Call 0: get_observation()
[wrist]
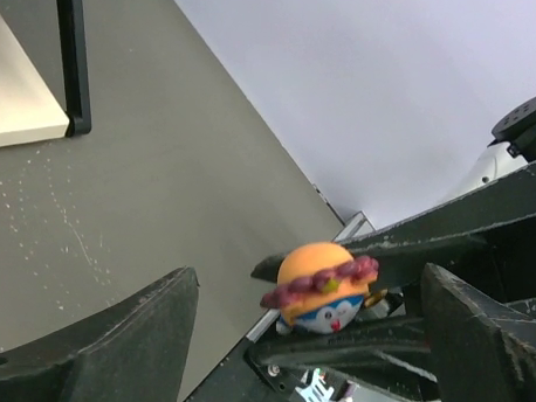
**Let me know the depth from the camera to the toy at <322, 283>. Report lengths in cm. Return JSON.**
{"result_cm": 14.2}

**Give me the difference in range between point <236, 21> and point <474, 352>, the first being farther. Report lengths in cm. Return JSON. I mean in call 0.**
{"result_cm": 69.4}

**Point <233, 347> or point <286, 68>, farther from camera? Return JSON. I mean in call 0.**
{"result": "point <286, 68>"}

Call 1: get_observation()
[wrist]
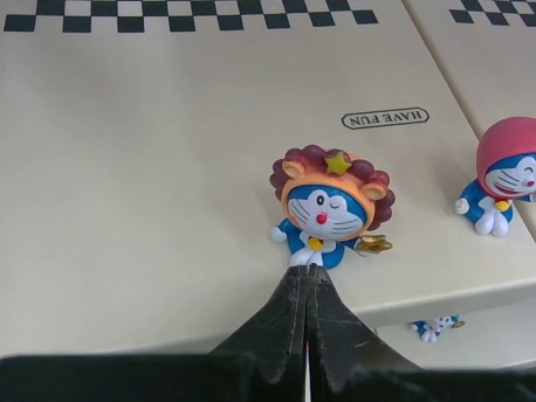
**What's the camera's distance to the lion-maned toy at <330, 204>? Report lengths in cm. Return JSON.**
{"result_cm": 13.1}

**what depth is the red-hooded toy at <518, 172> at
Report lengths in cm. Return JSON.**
{"result_cm": 14.7}

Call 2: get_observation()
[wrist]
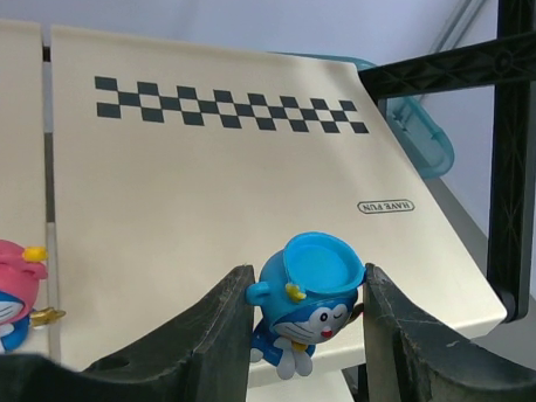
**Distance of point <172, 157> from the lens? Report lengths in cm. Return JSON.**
{"result_cm": 26.2}

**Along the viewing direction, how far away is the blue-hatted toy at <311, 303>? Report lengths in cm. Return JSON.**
{"result_cm": 11.9}

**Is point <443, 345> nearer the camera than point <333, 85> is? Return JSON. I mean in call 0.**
{"result": true}

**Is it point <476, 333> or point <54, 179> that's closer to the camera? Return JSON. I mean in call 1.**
{"result": "point <54, 179>"}

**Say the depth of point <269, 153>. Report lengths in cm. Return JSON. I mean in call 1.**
{"result_cm": 19.1}

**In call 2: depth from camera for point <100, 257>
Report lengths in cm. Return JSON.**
{"result_cm": 20.5}

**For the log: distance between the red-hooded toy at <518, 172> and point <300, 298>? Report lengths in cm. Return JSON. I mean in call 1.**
{"result_cm": 8.9}

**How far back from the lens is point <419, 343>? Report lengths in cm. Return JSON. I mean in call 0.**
{"result_cm": 14.8}

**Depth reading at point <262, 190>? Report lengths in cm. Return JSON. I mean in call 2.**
{"result_cm": 26.5}

